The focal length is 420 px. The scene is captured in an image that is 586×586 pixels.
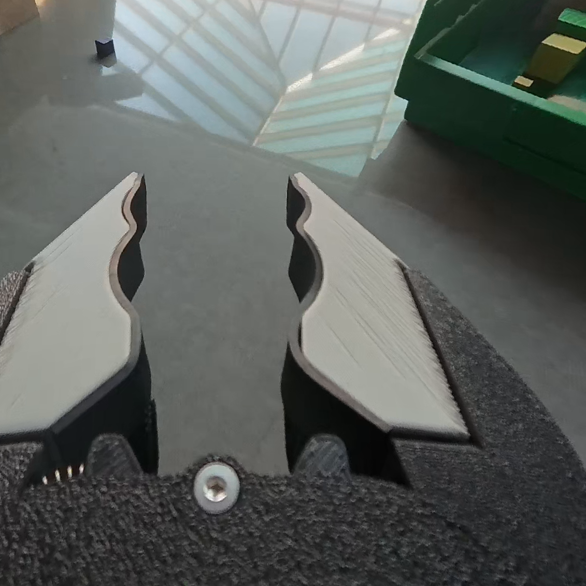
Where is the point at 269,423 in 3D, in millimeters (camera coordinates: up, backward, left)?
(-49, -177, 11)

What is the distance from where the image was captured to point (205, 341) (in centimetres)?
18.8

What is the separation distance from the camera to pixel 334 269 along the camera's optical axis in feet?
0.315

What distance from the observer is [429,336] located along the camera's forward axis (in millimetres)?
85

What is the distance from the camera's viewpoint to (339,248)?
10.2cm

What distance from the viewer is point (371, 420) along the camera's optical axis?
7.1 centimetres

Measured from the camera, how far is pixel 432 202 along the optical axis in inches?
9.93

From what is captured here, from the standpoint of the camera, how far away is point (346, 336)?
0.082 meters

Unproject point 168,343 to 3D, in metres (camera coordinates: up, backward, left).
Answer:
(-0.021, -0.184, 0.056)

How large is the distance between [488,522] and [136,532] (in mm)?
43

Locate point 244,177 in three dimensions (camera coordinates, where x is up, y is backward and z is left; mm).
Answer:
(69, -240, 29)

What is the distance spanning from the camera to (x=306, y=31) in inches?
13.22

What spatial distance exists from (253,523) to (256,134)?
24.4 cm

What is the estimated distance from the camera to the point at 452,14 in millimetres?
250
